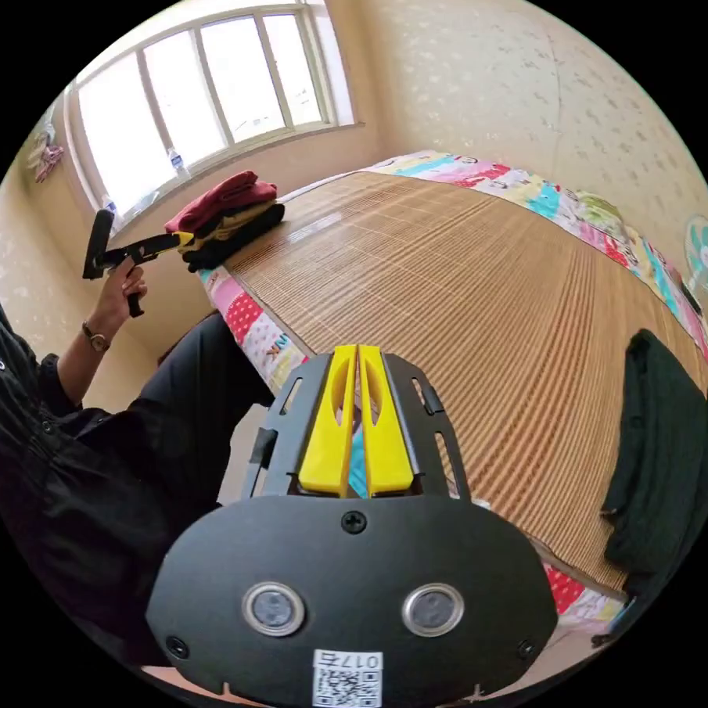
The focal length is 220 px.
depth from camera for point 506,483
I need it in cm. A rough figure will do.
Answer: Approximately 17 cm.
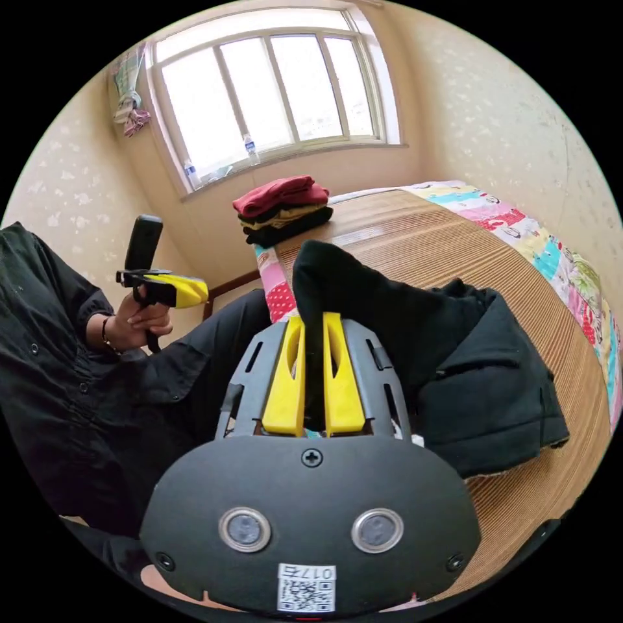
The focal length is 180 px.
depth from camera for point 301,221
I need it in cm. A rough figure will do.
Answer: Approximately 61 cm.
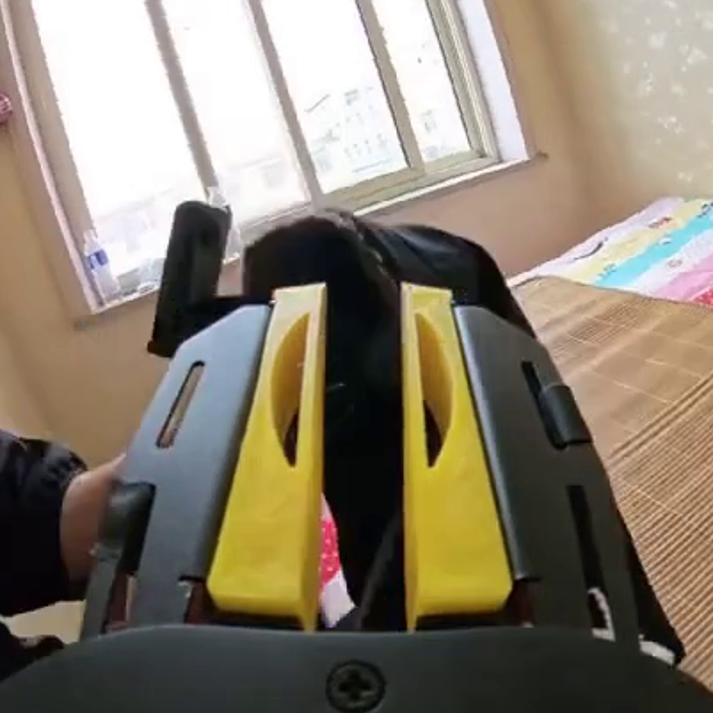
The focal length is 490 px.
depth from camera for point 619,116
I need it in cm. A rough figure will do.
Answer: Approximately 166 cm.
